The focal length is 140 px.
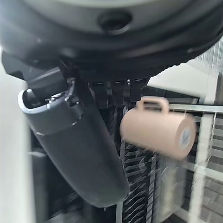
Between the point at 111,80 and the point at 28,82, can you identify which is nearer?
the point at 28,82

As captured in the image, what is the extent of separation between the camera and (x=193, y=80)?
527mm

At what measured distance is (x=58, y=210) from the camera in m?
0.248

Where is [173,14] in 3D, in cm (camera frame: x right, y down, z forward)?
(1.9, -3.1, 4.7)

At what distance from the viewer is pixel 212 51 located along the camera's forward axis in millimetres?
671

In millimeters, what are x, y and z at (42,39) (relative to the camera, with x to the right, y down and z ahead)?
(-24, -24, 47)

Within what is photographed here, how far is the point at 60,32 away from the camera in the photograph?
46 mm

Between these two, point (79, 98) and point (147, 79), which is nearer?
point (79, 98)

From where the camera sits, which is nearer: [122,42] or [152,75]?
[122,42]

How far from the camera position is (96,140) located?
7.3 cm

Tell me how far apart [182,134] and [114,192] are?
22.2cm

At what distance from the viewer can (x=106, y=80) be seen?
3.30 inches

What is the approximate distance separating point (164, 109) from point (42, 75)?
28.2cm

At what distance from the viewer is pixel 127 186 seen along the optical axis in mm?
98

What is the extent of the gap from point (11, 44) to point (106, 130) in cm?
5.8

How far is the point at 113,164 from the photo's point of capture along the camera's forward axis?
3.29 inches

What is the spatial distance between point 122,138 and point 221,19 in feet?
0.992
